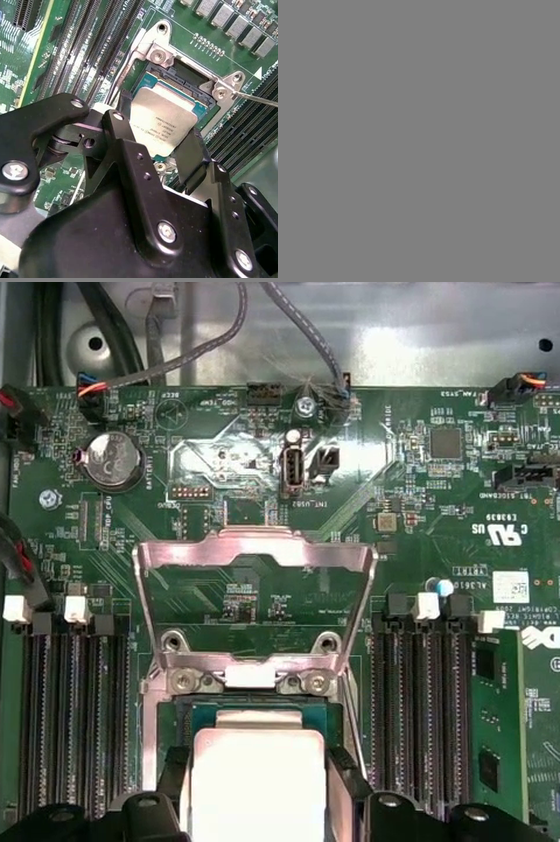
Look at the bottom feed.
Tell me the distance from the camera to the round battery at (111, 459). 7 inches.
